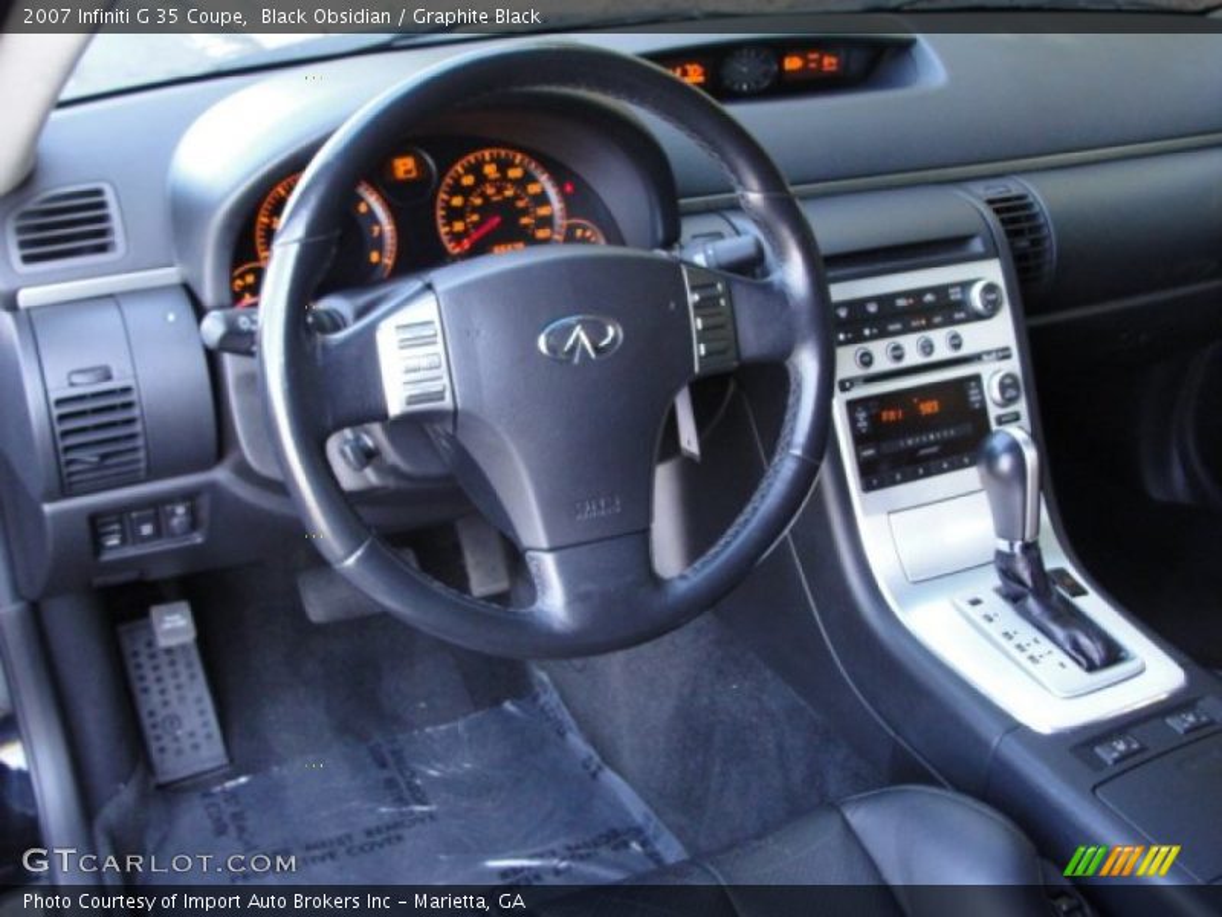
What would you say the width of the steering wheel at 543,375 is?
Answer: 0.39 metres
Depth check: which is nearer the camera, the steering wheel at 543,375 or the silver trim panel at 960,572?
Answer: the steering wheel
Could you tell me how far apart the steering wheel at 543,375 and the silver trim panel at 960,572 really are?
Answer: 0.48 metres
